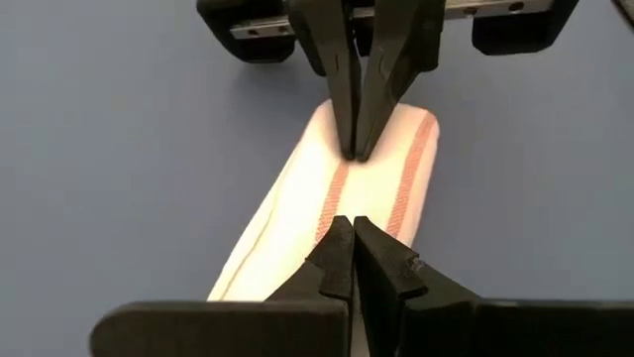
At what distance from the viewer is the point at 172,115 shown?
0.646 feet

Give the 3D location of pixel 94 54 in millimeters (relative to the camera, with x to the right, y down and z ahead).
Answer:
(-161, -92, 227)

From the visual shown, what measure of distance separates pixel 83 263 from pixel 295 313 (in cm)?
15.7

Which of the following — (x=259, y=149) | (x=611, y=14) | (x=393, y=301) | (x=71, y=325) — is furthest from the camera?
(x=611, y=14)

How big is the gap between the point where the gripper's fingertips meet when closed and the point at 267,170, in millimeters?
83

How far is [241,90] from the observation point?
0.689 ft

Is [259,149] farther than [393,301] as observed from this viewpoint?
Yes

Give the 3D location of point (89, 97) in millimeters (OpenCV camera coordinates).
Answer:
(-147, -54, 203)

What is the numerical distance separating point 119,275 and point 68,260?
1.03 inches

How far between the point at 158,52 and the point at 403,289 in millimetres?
243

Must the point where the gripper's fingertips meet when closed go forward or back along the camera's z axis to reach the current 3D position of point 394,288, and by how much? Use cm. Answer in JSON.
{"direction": "back", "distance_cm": 4.8}

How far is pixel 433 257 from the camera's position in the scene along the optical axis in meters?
0.158

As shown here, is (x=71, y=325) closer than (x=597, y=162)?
Yes

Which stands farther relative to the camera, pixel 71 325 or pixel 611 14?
pixel 611 14

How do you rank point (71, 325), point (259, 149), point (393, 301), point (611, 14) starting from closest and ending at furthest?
1. point (393, 301)
2. point (71, 325)
3. point (259, 149)
4. point (611, 14)

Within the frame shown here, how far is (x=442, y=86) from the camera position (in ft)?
0.726

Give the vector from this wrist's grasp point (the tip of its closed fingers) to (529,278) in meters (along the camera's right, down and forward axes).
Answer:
(0.091, 0.027, 0.043)

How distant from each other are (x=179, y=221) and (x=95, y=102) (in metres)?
0.108

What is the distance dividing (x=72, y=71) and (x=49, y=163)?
0.078m

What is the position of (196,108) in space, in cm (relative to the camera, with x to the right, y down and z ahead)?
(-7.7, -4.6, 20.1)

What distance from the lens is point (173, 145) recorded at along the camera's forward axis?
18.5 cm

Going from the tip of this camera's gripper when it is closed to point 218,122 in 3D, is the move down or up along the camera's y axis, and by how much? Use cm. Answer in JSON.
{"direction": "up", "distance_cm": 5.6}

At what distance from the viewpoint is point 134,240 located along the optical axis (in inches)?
6.05

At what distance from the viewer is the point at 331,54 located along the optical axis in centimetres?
17.3

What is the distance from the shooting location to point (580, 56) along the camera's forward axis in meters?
0.247

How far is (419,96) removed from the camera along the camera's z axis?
0.707 feet

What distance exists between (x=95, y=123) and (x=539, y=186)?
0.263 meters
